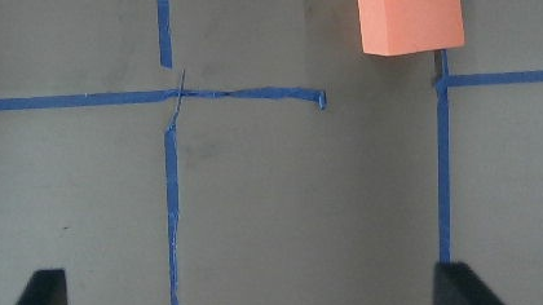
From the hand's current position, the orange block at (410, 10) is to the right.
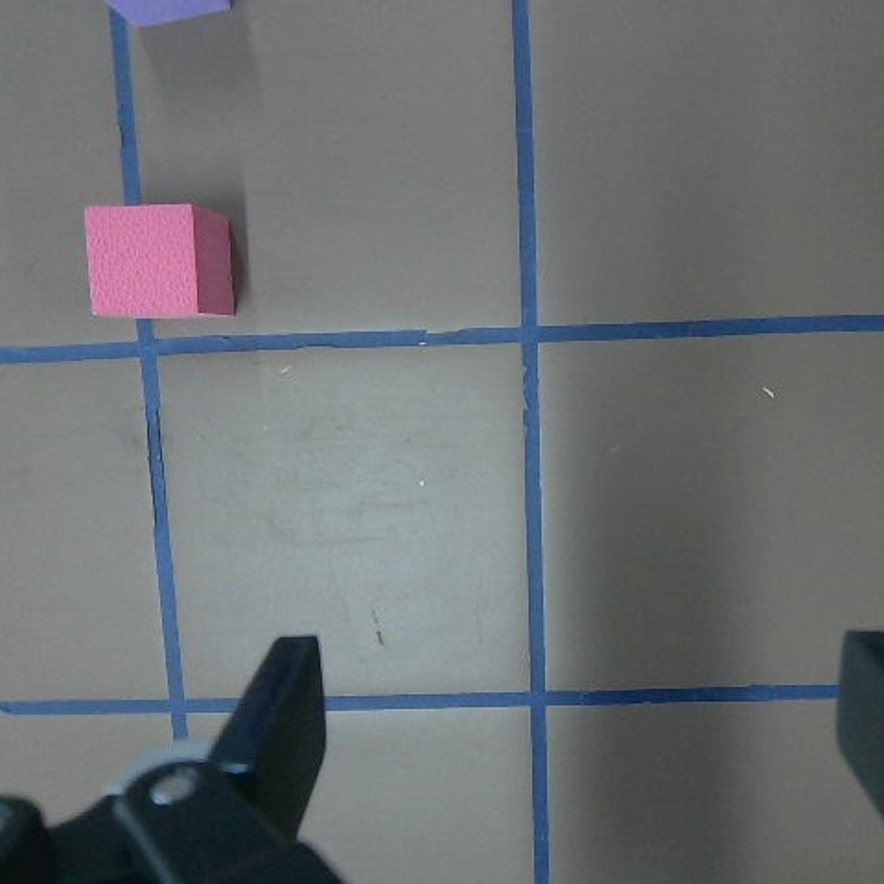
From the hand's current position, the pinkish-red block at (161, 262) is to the left.
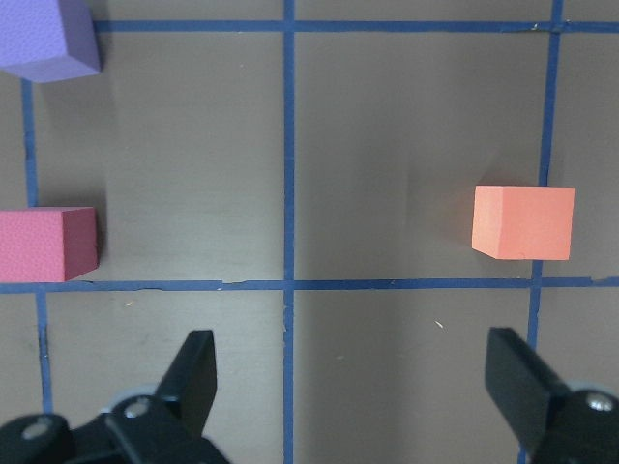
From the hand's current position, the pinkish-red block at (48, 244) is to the left.
